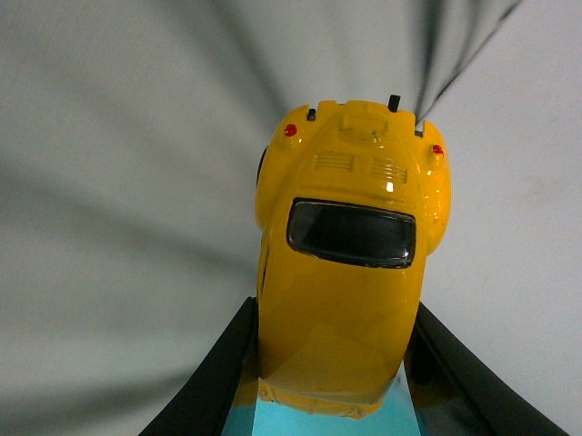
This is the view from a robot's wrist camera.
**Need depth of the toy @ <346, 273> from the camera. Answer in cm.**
7.3 centimeters

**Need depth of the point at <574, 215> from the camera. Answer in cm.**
35.5 centimeters

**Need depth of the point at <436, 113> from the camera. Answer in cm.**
41.4 centimeters

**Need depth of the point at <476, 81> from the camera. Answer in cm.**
41.1 centimeters

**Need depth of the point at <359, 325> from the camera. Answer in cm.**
7.5 centimeters

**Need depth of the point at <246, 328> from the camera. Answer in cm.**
7.9 centimeters

